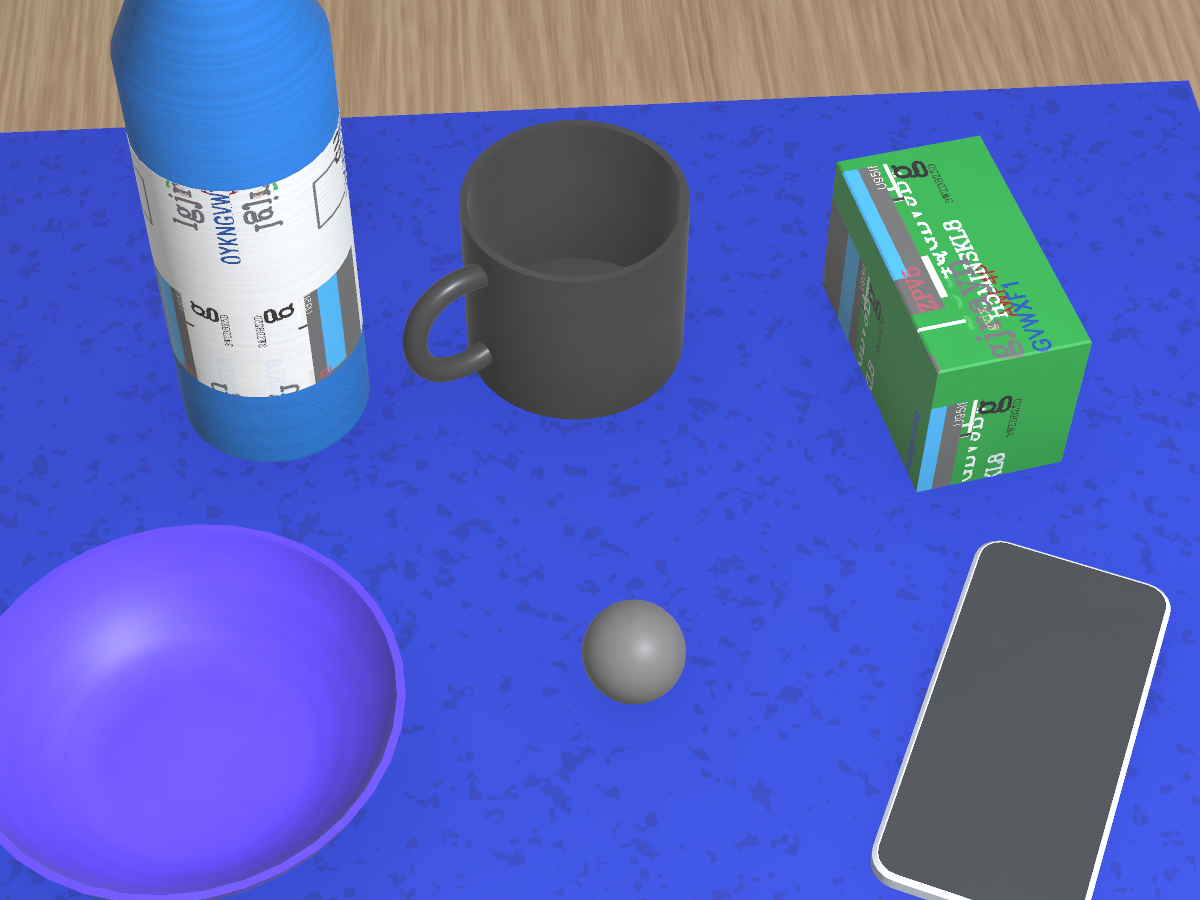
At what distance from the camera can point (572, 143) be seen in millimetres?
923

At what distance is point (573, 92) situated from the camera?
6.588ft

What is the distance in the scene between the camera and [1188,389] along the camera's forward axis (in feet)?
3.06

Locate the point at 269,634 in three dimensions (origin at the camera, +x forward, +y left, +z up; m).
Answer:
(0.841, 0.122, -0.068)

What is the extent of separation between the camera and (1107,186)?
3.312 ft

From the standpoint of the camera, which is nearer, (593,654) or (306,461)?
(593,654)

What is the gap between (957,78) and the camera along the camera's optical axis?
79.62 inches

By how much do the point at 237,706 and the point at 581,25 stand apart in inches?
52.37

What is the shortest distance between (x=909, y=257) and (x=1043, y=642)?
157mm

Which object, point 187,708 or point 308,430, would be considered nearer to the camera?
point 187,708

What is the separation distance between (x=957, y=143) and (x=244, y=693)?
0.36 metres

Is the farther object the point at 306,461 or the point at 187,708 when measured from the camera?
the point at 306,461

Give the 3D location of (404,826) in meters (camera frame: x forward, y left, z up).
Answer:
(0.803, 0.069, -0.133)

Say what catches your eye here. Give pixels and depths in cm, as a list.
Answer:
- phone (1023,732): 81.9 cm
- bowl (191,713): 82.8 cm

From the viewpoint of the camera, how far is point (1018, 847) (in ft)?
2.59

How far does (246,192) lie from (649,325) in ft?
0.59

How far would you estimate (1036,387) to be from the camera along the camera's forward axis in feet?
2.84

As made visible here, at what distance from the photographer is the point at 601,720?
0.83 metres
